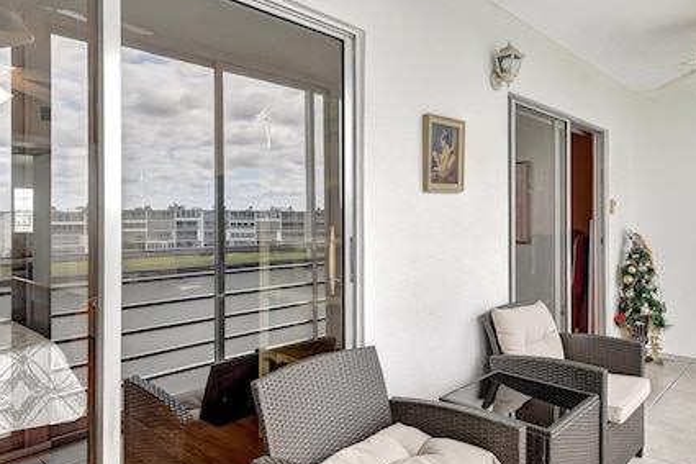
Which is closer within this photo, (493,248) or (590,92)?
(493,248)

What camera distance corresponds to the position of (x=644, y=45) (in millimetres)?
3974

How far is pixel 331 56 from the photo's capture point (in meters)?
2.42

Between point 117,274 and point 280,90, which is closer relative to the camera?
point 117,274

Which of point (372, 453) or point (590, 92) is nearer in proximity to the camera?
point (372, 453)

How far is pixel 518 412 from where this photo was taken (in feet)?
7.89

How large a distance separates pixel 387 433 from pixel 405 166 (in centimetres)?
127

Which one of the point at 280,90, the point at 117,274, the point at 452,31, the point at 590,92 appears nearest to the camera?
the point at 117,274

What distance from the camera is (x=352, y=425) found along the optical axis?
2095 mm

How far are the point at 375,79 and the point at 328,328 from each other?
1.19 m

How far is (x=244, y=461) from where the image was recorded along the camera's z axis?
2.24 meters

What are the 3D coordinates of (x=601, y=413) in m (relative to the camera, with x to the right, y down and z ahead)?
(1.21, 0.86, 2.50)

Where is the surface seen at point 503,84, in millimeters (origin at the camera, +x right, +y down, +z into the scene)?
(1020, -964, 3380)

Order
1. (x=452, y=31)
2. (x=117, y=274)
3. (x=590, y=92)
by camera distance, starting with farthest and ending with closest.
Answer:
1. (x=590, y=92)
2. (x=452, y=31)
3. (x=117, y=274)

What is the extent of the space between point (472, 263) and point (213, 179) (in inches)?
70.5

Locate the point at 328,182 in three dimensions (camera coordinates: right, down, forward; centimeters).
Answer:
(-8, -23, 243)

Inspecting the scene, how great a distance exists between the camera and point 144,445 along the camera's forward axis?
6.12ft

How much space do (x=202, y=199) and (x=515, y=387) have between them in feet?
5.92

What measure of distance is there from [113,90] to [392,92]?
1334 mm

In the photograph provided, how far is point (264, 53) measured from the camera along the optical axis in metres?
2.16

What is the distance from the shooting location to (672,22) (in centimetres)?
346

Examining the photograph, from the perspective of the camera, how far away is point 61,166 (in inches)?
65.7

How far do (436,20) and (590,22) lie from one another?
1.39m
